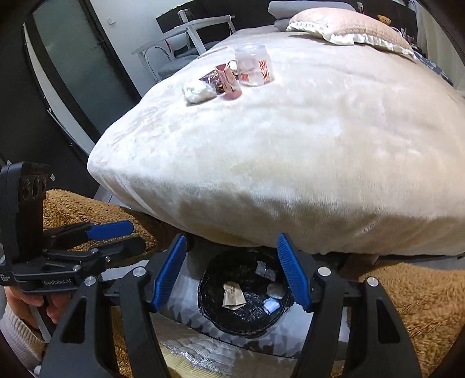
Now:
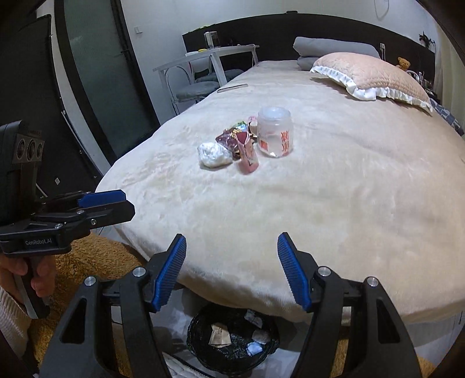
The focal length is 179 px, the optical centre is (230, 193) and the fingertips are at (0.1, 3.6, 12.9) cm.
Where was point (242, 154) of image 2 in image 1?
[224, 83]
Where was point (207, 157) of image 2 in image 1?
[192, 93]
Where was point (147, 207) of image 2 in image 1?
[138, 148]
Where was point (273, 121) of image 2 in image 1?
[250, 53]
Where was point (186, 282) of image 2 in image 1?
[183, 218]
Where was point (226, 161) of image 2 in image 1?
[211, 94]
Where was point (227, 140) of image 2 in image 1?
[209, 79]
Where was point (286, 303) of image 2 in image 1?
[294, 207]
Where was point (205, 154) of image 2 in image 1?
[189, 91]
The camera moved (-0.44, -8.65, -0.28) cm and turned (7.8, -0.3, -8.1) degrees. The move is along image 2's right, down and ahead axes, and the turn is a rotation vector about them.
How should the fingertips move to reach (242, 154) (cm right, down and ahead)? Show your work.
Same point in image 1: (224, 83)
Lens distortion: too large to triangulate
Depth ≈ 28.5 cm
Right of the camera ≈ 2.0 cm
Down from the camera ≈ -6.4 cm
Offset = (right, down, depth) - fingertips = (2.0, -6.4, 28.5) - (0.1, 3.6, 12.9) = (1.9, -10.0, 15.6) cm
If I closed now, would that point be between the fingertips? no
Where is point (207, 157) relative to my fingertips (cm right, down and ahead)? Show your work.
Same point in image 1: (192, 93)
Lens distortion: too large to triangulate
Depth ≈ 31.1 cm
Right of the camera = (x - centre x) · depth / focal length = (207 - 230) · 31.1 / 179 = -4.0 cm
Down from the camera = (y - centre y) · depth / focal length = (157 - 193) · 31.1 / 179 = -6.3 cm
Offset = (right, down, depth) - fingertips = (-4.0, -6.3, 31.1) - (0.1, 3.6, 12.9) = (-4.1, -9.9, 18.2) cm
If I closed now, would that point be between the fingertips? no
